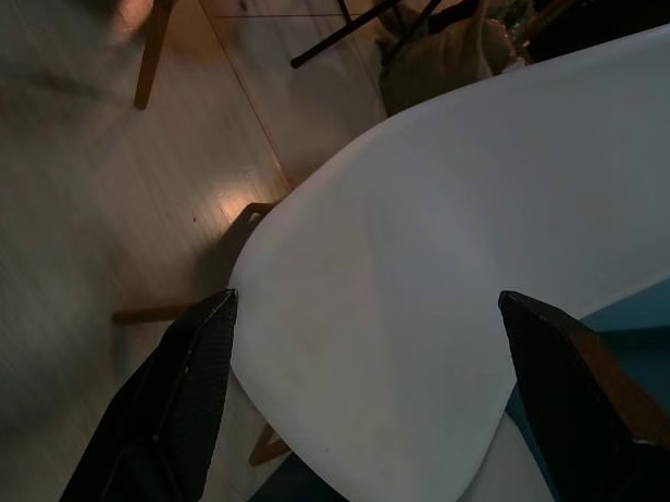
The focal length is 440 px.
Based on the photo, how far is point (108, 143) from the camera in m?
0.805

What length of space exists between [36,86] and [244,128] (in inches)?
15.70

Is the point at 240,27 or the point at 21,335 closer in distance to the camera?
the point at 21,335

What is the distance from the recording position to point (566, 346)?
0.083 meters

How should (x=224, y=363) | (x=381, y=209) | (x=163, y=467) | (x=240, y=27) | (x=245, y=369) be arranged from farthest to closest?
(x=240, y=27), (x=381, y=209), (x=245, y=369), (x=224, y=363), (x=163, y=467)

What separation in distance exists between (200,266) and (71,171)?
0.921 feet

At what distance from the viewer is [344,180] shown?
0.520 metres

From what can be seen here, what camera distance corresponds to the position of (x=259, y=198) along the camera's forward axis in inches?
39.03

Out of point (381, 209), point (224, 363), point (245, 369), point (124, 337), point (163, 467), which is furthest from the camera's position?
point (124, 337)

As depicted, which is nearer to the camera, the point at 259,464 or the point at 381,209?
the point at 381,209

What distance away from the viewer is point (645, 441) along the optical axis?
65 mm

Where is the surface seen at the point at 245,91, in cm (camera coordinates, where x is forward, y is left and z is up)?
(103.3, 21.3, 37.9)

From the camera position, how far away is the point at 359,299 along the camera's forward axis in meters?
0.522

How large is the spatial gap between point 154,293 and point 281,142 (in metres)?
0.482

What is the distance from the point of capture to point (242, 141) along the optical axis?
993mm

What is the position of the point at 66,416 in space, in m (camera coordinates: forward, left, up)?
(0.693, 0.424, -0.262)

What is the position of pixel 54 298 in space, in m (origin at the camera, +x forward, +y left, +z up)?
(0.709, 0.456, -0.077)

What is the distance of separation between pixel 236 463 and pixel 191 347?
0.866 m

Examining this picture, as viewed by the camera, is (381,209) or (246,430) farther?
(246,430)

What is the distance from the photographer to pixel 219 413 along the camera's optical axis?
94 mm

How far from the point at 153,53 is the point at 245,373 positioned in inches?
23.60

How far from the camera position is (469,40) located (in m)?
1.237
